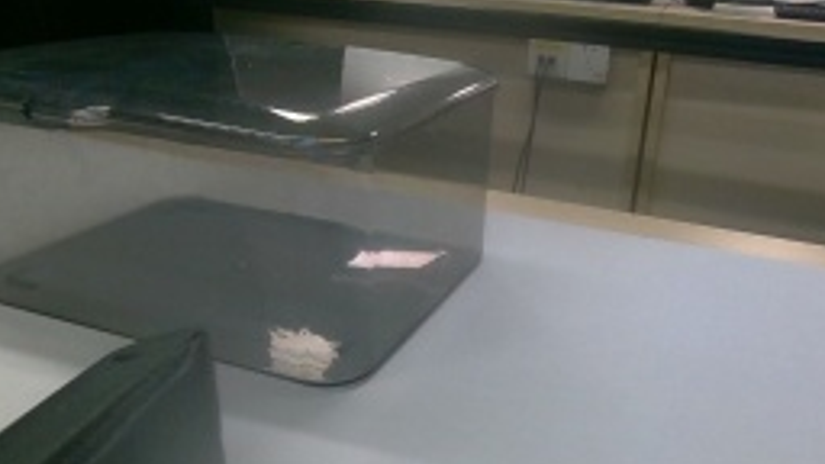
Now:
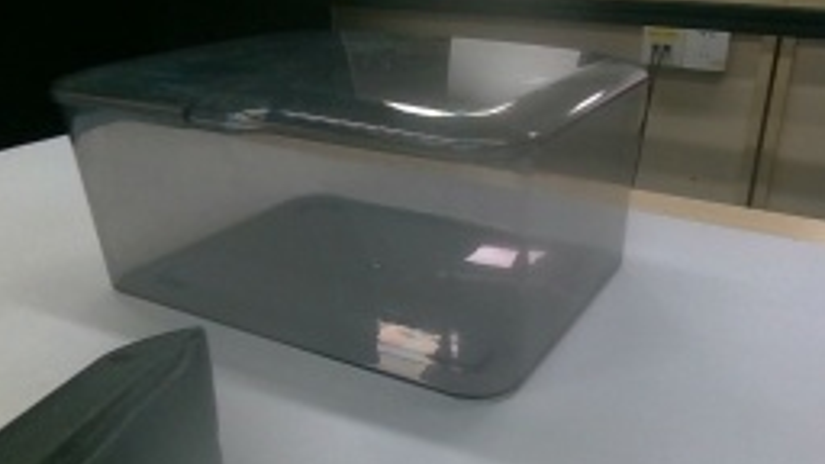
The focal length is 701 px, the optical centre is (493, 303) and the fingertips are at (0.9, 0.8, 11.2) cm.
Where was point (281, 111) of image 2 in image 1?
[125, 108]
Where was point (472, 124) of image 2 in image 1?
[317, 123]
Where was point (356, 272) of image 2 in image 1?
[216, 271]
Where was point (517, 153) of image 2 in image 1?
[356, 150]
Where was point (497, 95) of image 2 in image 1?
[344, 96]
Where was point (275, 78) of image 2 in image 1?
[125, 77]
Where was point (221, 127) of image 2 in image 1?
[64, 124]
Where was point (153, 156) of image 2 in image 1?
out of view
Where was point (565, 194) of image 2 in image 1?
[414, 193]
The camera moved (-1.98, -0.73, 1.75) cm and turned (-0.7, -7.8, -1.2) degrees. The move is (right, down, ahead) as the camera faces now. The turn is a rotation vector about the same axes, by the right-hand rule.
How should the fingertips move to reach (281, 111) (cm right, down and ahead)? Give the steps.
Same point in image 1: (125, 108)
Lens distortion: small
With the camera's turn undone = (125, 108) rotated by (0.7, 7.8, 1.2) degrees = (242, 104)
Parallax in x = 242 − 281 = -39 px
Pixels from centre = 242 − 493 = -251 px
Depth = (focal length × move right − pixels from centre × move ahead) / parallax = (701 × (-1.98) − (-251) × 1.75) / (-39) = (-1387.98 − (-439.25)) / (-39) = -948.73 / (-39) = 24.3 cm
Right of the camera = (x − centre x) × depth / focal length = (281 − 493) × 24.3 / 701 = -7.3 cm
Down from the camera = (y − centre y) × depth / focal length = (111 − 303) × 24.3 / 701 = -6.7 cm
From the fingertips = (right, down, depth) − fingertips = (-7.3, -6.7, 24.3) − (0.9, 0.8, 11.2) = (-8.2, -7.5, 13.1) cm
Between the fingers? no
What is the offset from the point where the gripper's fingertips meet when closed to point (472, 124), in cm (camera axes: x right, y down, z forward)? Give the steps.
Same point in image 1: (317, 123)
Lens distortion: small
With the camera's turn undone = (317, 123) rotated by (0.7, 7.8, 1.2) degrees = (419, 116)
Parallax in x = 419 − 472 = -53 px
Pixels from centre = 419 − 493 = -74 px
Depth = (focal length × move right − pixels from centre × move ahead) / parallax = (701 × (-1.98) − (-74) × 1.75) / (-53) = (-1387.98 − (-129.5)) / (-53) = -1258.48 / (-53) = 23.7 cm
Right of the camera = (x − centre x) × depth / focal length = (472 − 493) × 23.7 / 701 = -0.7 cm
Down from the camera = (y − centre y) × depth / focal length = (124 − 303) × 23.7 / 701 = -6.1 cm
From the fingertips = (right, down, depth) − fingertips = (-0.7, -6.1, 23.7) − (0.9, 0.8, 11.2) = (-1.6, -6.9, 12.5) cm
Between the fingers? no
